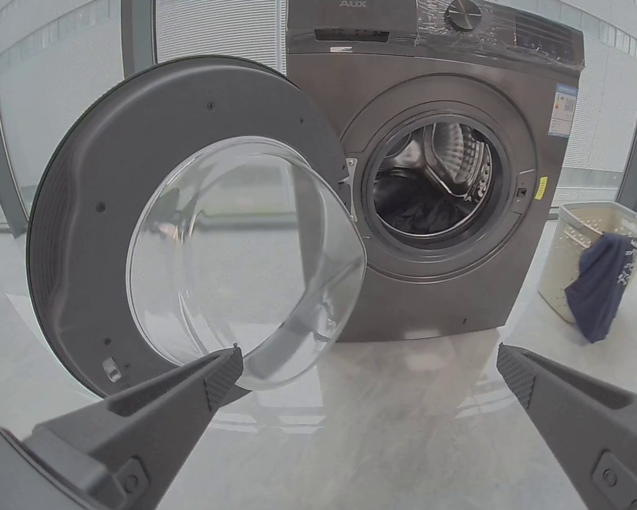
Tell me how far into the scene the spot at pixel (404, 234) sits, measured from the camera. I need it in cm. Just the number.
62.8

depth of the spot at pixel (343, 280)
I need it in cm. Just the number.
39.1

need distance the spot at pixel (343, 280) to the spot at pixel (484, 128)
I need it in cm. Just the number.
37.9

